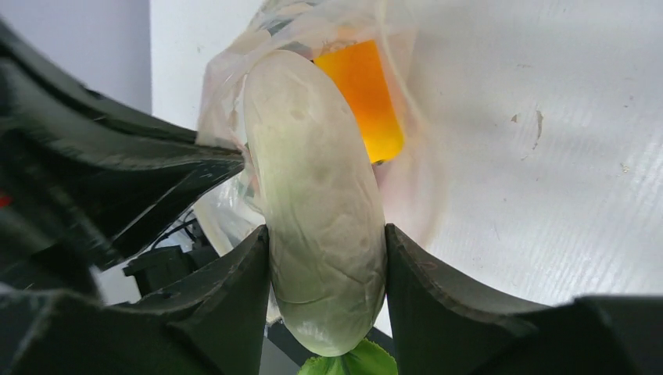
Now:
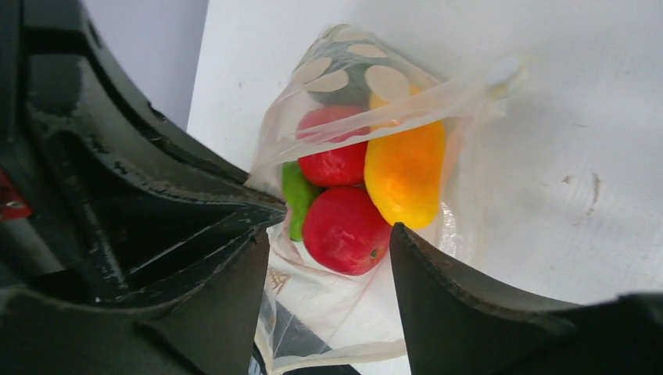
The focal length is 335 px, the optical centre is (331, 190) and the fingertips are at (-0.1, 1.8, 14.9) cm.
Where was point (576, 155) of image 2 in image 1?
[522, 95]
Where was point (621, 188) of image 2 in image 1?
[561, 122]
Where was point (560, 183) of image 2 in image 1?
[509, 122]
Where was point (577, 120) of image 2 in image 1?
[521, 61]
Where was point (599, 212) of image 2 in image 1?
[542, 146]
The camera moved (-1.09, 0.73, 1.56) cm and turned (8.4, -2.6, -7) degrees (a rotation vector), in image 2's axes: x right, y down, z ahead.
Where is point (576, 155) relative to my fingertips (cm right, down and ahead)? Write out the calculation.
Same point in image 1: (522, 95)
Lens distortion: small
Without the rotation = (522, 95) rotated by (-8.4, 2.6, 7) degrees = (545, 169)
Parallax in x = 545 − 576 = -31 px
Pixels from centre = 545 − 331 = 214 px
Depth = (focal length × move right − pixels from centre × move ahead) ÷ parallax = (335 × (-1.09) − 214 × 1.56) ÷ (-31) = (-365.15 − 333.84) ÷ (-31) = -698.99 ÷ (-31) = 22.5 cm
Right of the camera ≈ 16.7 cm
Down from the camera ≈ -2.4 cm
Offset = (right, down, depth) − fingertips = (16.7, -2.4, 22.5) − (-0.1, 1.8, 14.9) = (16.8, -4.2, 7.6) cm
Between the fingers? no
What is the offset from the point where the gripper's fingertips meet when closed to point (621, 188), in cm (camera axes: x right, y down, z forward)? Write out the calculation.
Same point in image 1: (561, 122)
Lens distortion: small
Without the rotation = (561, 122) rotated by (-8.4, 2.6, 7) degrees = (585, 200)
Parallax in x = 585 − 621 = -36 px
Pixels from centre = 585 − 331 = 254 px
Depth = (focal length × move right − pixels from centre × move ahead) ÷ parallax = (335 × (-1.09) − 254 × 1.56) ÷ (-36) = (-365.15 − 396.24) ÷ (-36) = -761.39 ÷ (-36) = 21.1 cm
Right of the camera ≈ 18.6 cm
Down from the camera ≈ -0.1 cm
Offset = (right, down, depth) − fingertips = (18.6, -0.1, 21.1) − (-0.1, 1.8, 14.9) = (18.7, -1.9, 6.2) cm
Between the fingers? no
